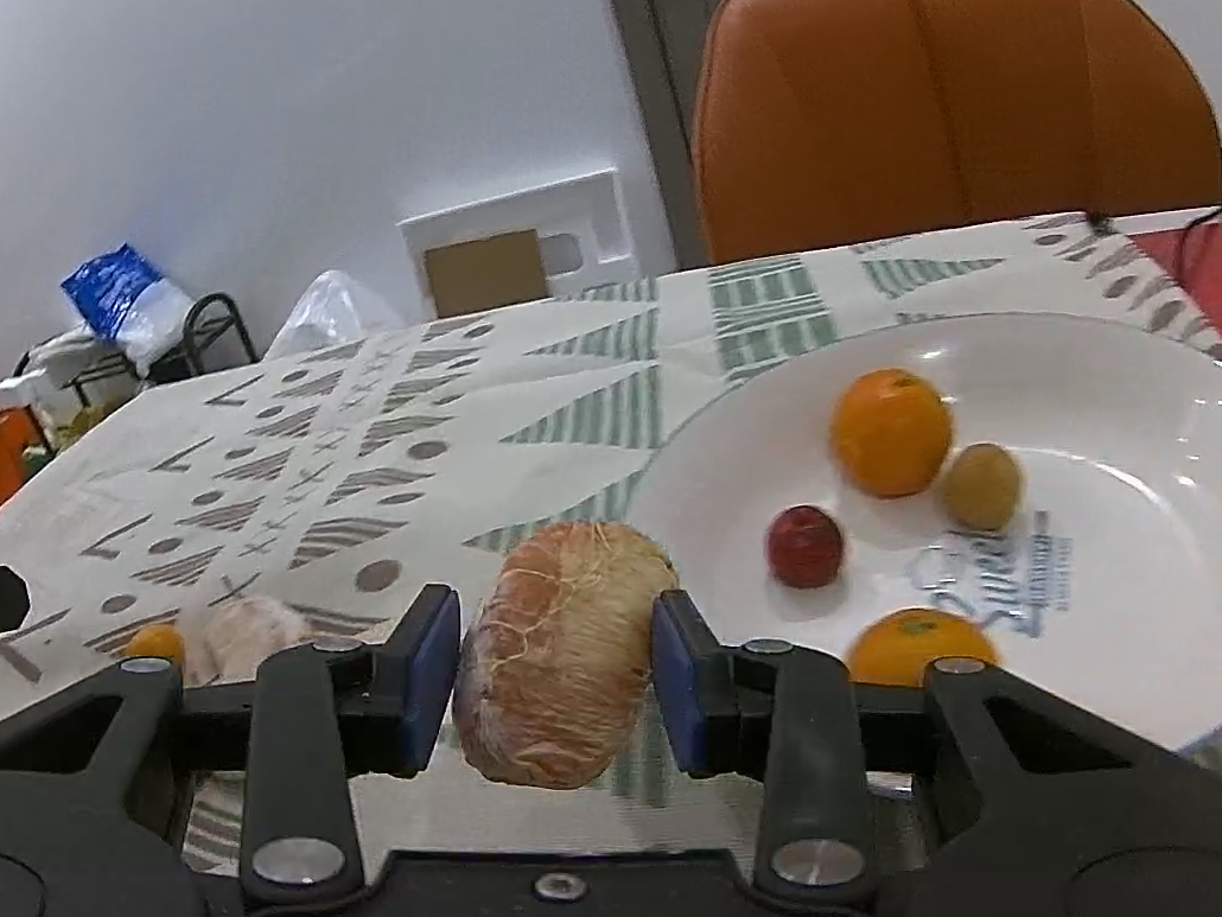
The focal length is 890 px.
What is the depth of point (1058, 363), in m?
0.273
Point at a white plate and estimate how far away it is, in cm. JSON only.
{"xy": [1169, 521], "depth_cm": 21.7}
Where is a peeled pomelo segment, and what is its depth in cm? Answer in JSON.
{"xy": [564, 650], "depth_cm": 12.2}
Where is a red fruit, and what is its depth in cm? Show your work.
Pixel: (804, 543)
Edges: (805, 504), (805, 590)
Size in the image = 590 - 504 = 86 px
Actual size ≈ 2.5 cm
Distance = focal length × actual size / size in the image = 890 × 2.5 / 86 = 25.9 cm
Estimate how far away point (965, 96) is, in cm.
68.7
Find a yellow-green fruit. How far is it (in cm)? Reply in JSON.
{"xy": [981, 483], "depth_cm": 24.4}
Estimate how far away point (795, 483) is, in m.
0.289
